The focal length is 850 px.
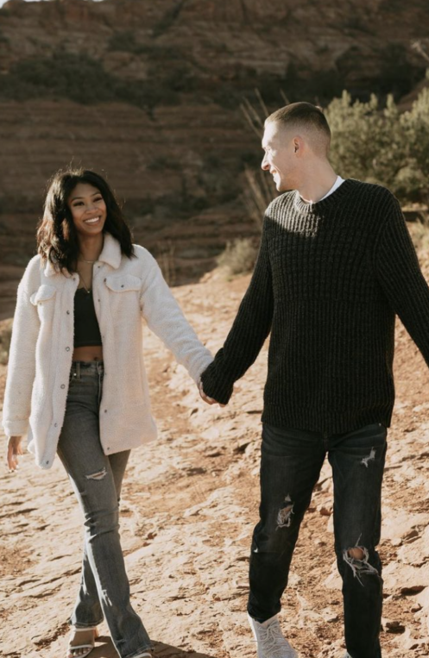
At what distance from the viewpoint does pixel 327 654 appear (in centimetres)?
319

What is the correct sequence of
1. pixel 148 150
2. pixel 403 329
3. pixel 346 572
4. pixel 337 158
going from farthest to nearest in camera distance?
pixel 148 150, pixel 337 158, pixel 403 329, pixel 346 572

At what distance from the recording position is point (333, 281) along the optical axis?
2692 mm

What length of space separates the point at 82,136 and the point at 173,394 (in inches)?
1044

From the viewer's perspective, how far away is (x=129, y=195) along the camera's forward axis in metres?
29.6

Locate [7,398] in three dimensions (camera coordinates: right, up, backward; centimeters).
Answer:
(-81, -27, -330)

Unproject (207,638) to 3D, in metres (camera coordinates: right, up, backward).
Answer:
(-0.03, -1.25, -3.44)

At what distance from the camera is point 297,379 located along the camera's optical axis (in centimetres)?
277

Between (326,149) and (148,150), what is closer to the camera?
(326,149)

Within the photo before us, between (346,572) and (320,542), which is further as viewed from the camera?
(320,542)

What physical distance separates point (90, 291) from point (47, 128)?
30.9 m

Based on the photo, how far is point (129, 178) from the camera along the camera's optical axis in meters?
30.7

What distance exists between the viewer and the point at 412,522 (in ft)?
13.5

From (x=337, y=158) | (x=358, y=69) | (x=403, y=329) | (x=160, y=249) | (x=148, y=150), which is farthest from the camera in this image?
(x=358, y=69)

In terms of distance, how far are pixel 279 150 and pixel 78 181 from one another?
34.2 inches

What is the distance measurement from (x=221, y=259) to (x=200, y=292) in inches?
82.4

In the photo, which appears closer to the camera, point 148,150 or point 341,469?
point 341,469

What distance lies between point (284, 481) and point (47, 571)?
7.35ft

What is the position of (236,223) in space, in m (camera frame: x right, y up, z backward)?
(0.61, 2.96, -23.84)

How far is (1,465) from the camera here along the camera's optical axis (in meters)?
6.86

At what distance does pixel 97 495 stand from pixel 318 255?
1.18m

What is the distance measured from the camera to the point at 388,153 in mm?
11632

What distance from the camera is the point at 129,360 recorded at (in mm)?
3210
